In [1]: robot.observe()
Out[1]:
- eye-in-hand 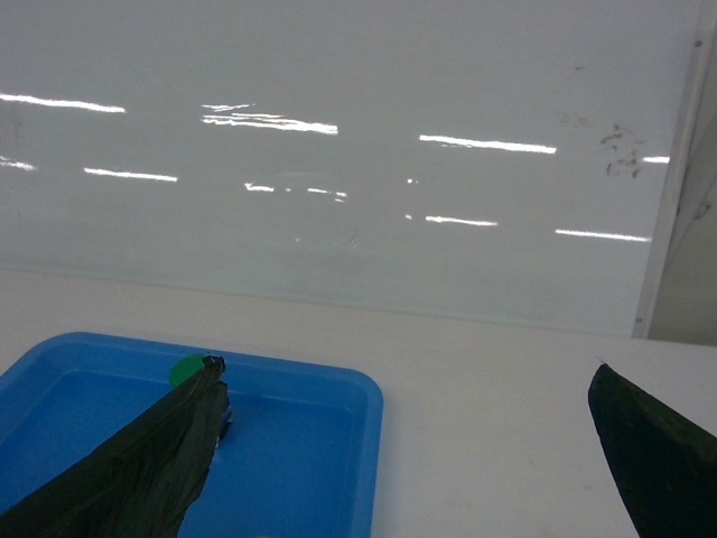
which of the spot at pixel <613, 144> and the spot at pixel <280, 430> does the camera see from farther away It would be the spot at pixel <613, 144>.
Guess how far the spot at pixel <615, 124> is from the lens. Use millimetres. 522 millimetres or so.
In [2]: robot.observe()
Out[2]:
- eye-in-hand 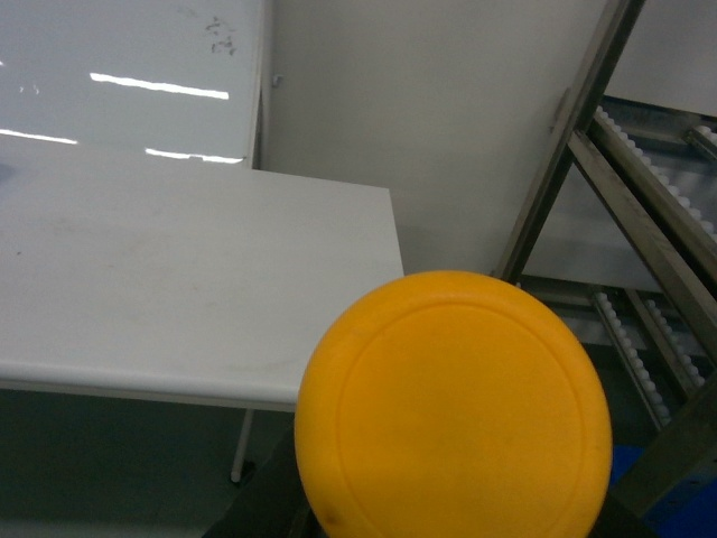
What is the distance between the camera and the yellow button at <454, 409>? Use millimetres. The yellow button at <454, 409> sits about 64 millimetres away.
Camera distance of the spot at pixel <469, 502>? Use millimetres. Depth: 63 millimetres.
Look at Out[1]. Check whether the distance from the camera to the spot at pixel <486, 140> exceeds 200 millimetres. Yep.
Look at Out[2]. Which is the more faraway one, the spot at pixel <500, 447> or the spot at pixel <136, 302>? It's the spot at pixel <136, 302>.
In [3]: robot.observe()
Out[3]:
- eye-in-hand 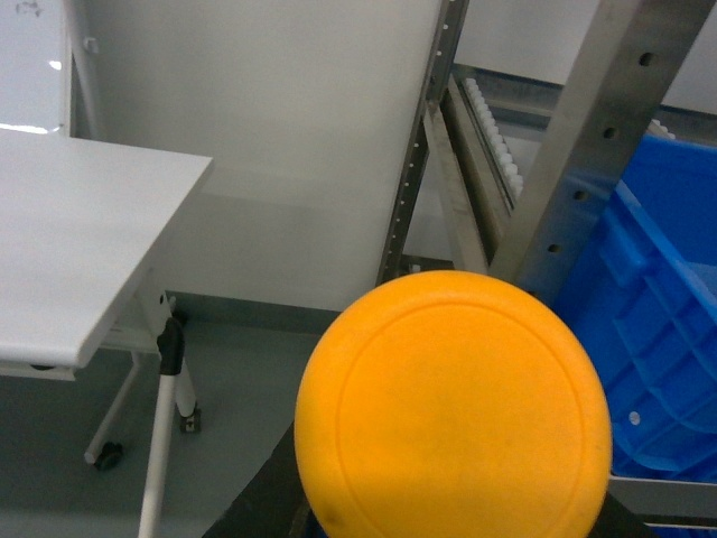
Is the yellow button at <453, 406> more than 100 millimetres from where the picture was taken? Nope.
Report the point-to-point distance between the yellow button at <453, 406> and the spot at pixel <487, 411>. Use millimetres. The distance is about 5 millimetres.
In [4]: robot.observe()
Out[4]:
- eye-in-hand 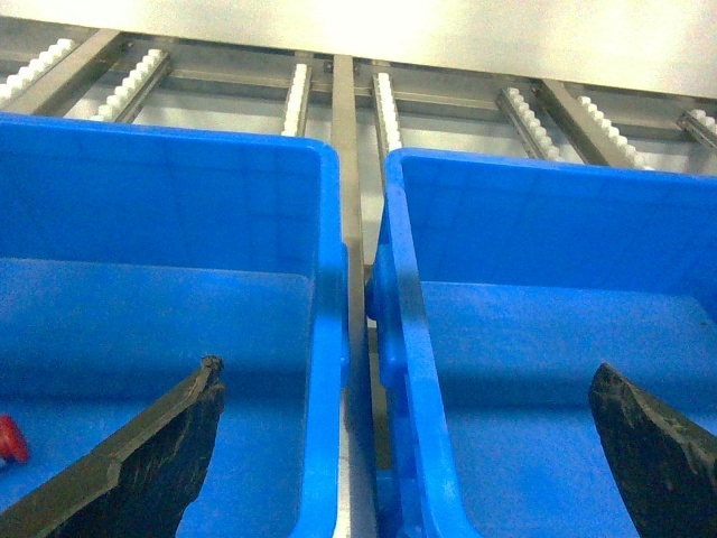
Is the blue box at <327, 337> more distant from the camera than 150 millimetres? Yep.
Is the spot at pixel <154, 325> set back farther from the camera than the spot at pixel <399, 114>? Nope.
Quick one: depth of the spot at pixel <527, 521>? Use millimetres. That's 353 millimetres.
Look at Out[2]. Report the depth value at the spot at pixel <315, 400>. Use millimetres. That's 65 millimetres.
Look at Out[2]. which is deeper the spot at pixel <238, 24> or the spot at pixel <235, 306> The spot at pixel <238, 24>, by depth.
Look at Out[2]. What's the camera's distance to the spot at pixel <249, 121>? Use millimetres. Close to 804 millimetres.
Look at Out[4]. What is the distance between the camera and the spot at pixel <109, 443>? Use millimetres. It's roughly 73 millimetres from the lens.
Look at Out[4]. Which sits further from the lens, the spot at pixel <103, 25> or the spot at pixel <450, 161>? It would be the spot at pixel <103, 25>.
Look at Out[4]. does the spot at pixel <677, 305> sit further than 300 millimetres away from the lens Yep.
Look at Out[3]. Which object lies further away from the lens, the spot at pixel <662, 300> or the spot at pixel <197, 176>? Probably the spot at pixel <197, 176>.
